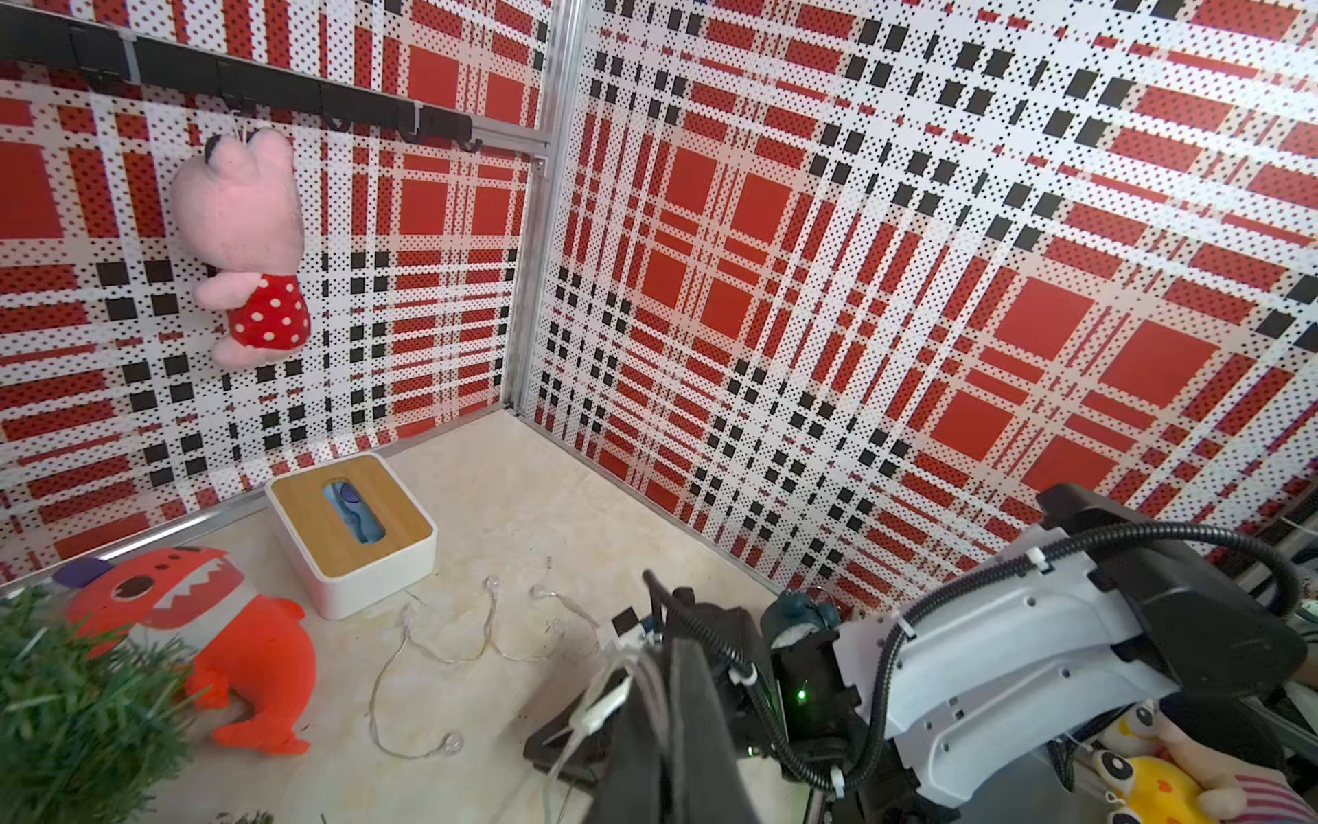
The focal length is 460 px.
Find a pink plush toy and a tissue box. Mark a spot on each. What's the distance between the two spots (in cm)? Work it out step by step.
Pink plush toy: at (235, 187), depth ≈ 39.4 cm
Tissue box: at (350, 568), depth ≈ 49.1 cm
Difference across the image ≈ 33.7 cm
Depth difference = 49.1 - 39.4 = 9.7 cm
Straight-line distance = sqrt(difference across the image^2 + depth difference^2) = sqrt(33.7^2 + 9.7^2) = 35.1 cm
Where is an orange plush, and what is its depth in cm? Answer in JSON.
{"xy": [176, 593], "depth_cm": 39.3}
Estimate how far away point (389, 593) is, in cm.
53.7
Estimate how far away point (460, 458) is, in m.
0.759
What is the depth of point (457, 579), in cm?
58.5
